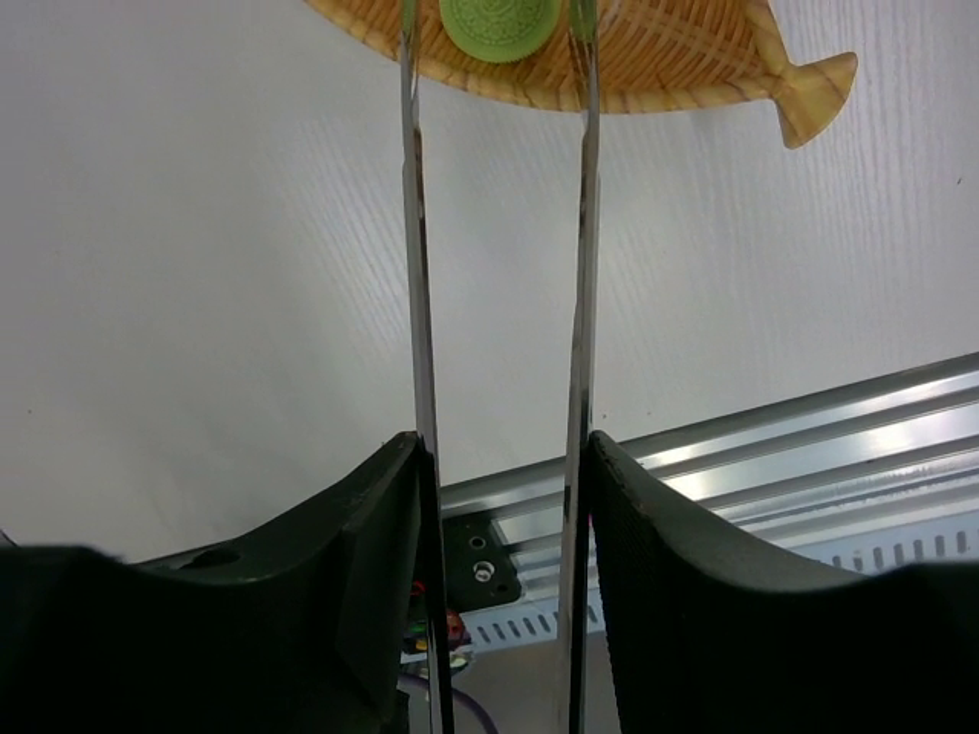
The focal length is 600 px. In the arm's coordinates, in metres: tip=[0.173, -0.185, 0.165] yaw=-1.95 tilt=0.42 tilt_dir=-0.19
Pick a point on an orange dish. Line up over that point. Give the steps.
Orange dish: at (689, 61)
Where the gripper would land: (531, 266)
Offset right in the image ~ 0.057 m
Offset up in the image ~ 0.087 m
Image right, in the arm's axes = (cos(yaw), sin(yaw)) = (cos(-1.95), sin(-1.95)) = (-0.370, -0.929)
Image up, in the arm's axes = (-sin(yaw), cos(yaw)) = (0.929, -0.370)
Move = offset right * image right + offset up * image up = 0.057 * (-0.370, -0.929) + 0.087 * (0.929, -0.370) = (0.060, -0.085) m
Goal = tip + move = (0.173, -0.185) + (0.060, -0.085) = (0.233, -0.270) m
Distance to move = sqrt(0.060**2 + (-0.085)**2) = 0.104 m
Lined up before the move (within 0.02 m)? 0.104 >= 0.02, so no
